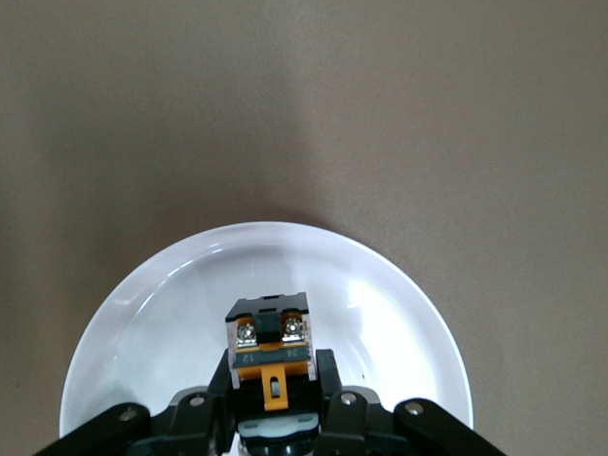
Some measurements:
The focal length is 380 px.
Q: Work out how far the point at x=166, y=387 is from the camera's viewpoint.
Options: 0.114 meters | 0.179 meters
A: 0.179 meters
Q: Could you estimate how far the point at x=28, y=263 is from the camera?
Options: 0.046 meters | 0.184 meters | 0.091 meters | 0.023 meters
A: 0.184 meters
Q: please estimate depth for the point at x=512, y=70
Options: 0.191 meters | 0.328 meters
A: 0.191 meters
Q: please estimate depth for the point at x=138, y=75
Options: 0.186 meters | 0.092 meters | 0.377 meters | 0.761 meters
A: 0.186 meters
Q: What's the 3D distance the point at x=166, y=387 to the point at x=512, y=70?
Options: 0.233 meters | 0.153 meters
A: 0.233 meters
Q: Find the distance between the point at x=507, y=376 and the camera.
Options: 0.365 meters | 0.189 meters
A: 0.189 meters
Q: What's the straight distance from the point at x=28, y=263 over to the point at x=138, y=75?
Options: 0.107 meters | 0.160 meters | 0.240 meters
A: 0.107 meters
